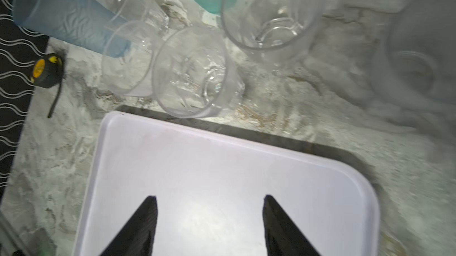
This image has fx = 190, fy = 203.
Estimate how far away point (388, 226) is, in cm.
16.6
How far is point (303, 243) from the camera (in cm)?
6.5
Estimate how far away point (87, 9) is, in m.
0.301
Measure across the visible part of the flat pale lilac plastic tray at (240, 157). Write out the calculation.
True size ≈ 39.0 cm
Edge pixels: (85, 191), (374, 191)
Size in the image = 374 − 85 = 289 px
